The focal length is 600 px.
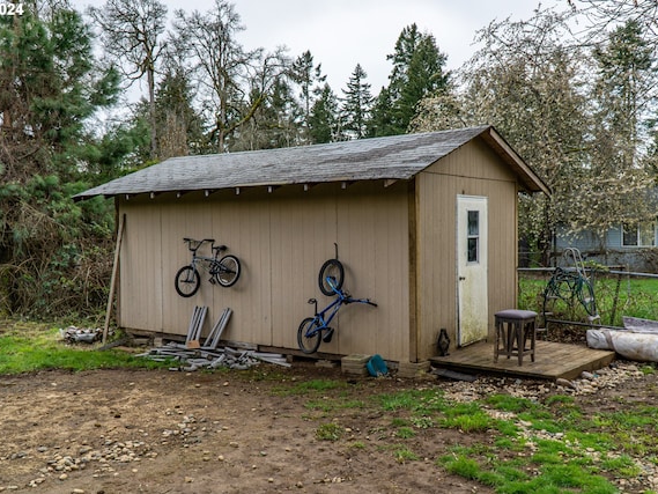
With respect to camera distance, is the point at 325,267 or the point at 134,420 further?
the point at 325,267

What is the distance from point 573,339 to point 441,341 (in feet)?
8.21

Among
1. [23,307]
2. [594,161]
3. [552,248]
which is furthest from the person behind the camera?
[552,248]

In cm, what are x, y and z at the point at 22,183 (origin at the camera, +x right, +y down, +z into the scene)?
(-540, -112, 1064)

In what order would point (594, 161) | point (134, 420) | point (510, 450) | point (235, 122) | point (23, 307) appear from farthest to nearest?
1. point (235, 122)
2. point (594, 161)
3. point (23, 307)
4. point (134, 420)
5. point (510, 450)

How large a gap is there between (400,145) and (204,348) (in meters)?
3.65

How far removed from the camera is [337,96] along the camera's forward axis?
2862cm

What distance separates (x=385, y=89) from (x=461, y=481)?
25689 mm

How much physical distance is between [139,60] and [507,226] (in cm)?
1507

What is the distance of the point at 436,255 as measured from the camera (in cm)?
664

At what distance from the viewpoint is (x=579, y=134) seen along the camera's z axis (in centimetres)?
1289

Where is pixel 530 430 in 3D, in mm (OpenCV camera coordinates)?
(1557, 1423, 4590)

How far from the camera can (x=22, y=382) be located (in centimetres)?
676

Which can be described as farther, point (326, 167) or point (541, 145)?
point (541, 145)

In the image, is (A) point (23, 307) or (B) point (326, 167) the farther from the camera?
(A) point (23, 307)

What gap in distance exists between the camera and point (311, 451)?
428cm

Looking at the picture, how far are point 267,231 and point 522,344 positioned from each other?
330cm

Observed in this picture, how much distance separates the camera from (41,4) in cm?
1276

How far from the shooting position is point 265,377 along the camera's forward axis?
6707 mm

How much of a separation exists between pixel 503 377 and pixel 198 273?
167 inches

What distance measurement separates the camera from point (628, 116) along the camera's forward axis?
12513mm

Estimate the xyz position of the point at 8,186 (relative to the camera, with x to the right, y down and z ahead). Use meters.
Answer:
(-5.39, -1.01, 10.16)

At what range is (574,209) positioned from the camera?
42.7 feet
